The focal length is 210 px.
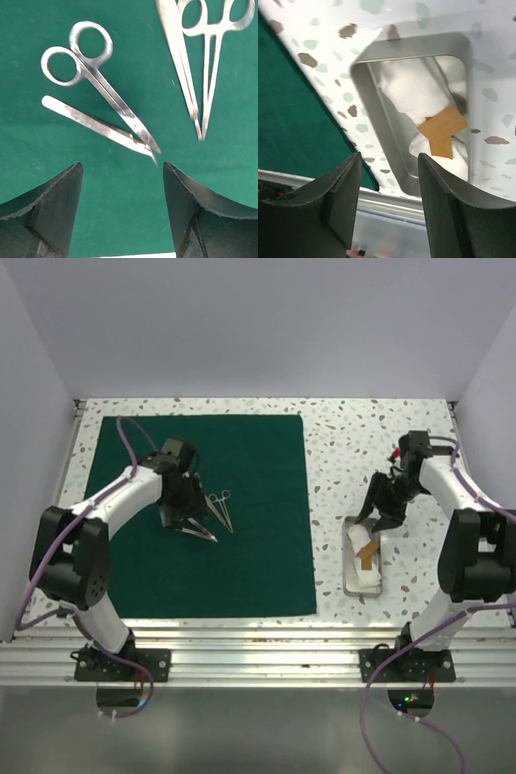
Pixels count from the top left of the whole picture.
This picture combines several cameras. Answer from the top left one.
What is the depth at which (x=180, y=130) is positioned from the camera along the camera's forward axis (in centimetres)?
20.2

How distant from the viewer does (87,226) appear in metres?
0.256

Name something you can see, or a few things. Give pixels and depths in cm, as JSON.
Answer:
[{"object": "plain matte dark green drape", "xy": [8, 135], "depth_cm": 17.7}, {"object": "plain silver flat instrument", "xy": [88, 122], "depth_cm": 18.2}]

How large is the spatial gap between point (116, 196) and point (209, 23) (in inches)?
7.48

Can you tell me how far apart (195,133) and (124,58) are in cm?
10.2

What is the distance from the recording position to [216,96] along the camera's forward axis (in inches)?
7.40

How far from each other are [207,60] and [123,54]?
6.8 centimetres

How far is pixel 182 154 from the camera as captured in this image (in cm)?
21.9

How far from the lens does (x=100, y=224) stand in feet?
0.845

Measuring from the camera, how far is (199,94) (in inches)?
7.26

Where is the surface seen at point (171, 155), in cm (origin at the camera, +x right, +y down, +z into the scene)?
(4.5, 2.8, 21.7)

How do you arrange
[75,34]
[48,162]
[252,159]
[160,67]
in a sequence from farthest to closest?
[252,159], [48,162], [160,67], [75,34]

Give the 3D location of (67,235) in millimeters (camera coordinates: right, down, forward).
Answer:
(-32, 56, 110)

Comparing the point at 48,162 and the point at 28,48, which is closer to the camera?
the point at 28,48

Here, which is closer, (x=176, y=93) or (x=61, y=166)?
(x=176, y=93)

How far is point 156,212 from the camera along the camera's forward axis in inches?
10.34

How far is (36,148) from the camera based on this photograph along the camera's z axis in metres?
0.188
